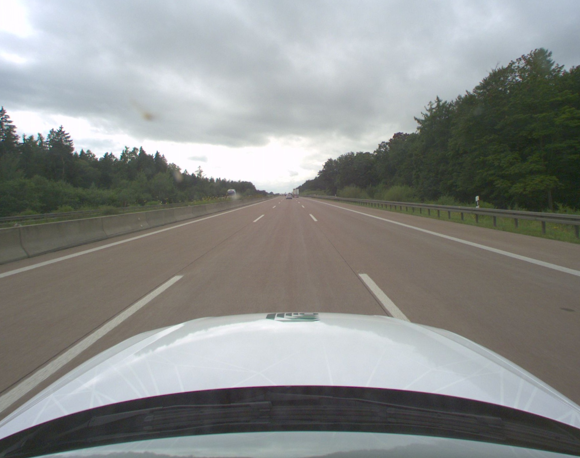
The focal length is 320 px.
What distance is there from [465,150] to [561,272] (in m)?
44.6

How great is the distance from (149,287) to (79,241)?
6.50 meters

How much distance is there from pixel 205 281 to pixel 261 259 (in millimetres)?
2039

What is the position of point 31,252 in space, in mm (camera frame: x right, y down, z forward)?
(-6705, 581, 8355)

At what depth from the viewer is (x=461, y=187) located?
52068 mm

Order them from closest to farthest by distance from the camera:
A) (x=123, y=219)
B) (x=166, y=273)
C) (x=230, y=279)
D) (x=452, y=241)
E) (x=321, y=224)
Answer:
(x=230, y=279), (x=166, y=273), (x=452, y=241), (x=123, y=219), (x=321, y=224)

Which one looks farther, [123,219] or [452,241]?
[123,219]

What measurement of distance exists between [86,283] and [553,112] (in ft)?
166

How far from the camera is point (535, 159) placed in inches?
1519

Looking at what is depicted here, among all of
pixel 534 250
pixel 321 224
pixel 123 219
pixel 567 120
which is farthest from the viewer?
pixel 567 120

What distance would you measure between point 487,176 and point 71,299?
49.3 m

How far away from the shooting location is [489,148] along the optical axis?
140 ft

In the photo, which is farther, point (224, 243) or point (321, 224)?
point (321, 224)

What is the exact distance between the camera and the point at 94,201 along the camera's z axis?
71.5 meters

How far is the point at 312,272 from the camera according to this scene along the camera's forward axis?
6.32 m

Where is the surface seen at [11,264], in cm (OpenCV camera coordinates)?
(-648, 79, 752)

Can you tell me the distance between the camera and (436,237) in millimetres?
10863

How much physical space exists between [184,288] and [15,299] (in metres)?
2.46

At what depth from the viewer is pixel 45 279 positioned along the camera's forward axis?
608 cm

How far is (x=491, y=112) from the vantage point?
42.8 m

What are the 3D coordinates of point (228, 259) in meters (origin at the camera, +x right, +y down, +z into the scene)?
(-1.47, 0.68, 7.68)

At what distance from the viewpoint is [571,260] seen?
22.8ft

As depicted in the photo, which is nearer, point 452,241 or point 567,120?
point 452,241
